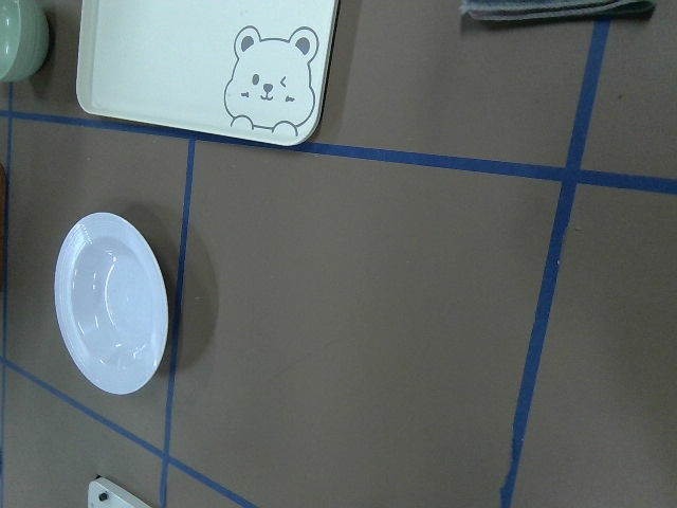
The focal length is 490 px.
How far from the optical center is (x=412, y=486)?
43.8cm

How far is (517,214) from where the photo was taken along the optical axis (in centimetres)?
37.5

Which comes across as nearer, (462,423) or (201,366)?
(462,423)

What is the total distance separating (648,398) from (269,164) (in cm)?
37.8

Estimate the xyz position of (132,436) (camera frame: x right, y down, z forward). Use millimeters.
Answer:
(-271, 243, 642)

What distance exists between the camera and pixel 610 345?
13.74 inches

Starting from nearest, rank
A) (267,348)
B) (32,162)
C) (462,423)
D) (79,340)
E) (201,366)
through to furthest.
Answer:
(462,423) → (267,348) → (201,366) → (79,340) → (32,162)

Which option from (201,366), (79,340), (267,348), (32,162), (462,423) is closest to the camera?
(462,423)

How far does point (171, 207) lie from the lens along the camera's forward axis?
571mm

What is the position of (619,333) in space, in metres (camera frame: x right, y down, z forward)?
(0.199, 0.058, 0.346)

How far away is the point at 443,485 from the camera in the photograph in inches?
16.65

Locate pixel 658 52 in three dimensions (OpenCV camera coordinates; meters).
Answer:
(0.212, -0.133, 0.322)

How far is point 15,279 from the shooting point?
76.6 centimetres

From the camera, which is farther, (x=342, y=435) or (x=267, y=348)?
(x=267, y=348)

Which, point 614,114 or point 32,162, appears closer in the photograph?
point 614,114

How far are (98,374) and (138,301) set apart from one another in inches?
4.21

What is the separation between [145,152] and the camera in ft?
1.933

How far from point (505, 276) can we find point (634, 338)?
96mm

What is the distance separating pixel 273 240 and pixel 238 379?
162mm

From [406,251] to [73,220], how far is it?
0.498m

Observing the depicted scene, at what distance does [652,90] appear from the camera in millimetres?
325

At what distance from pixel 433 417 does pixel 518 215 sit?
18.7 cm

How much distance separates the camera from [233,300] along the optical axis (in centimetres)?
53.1
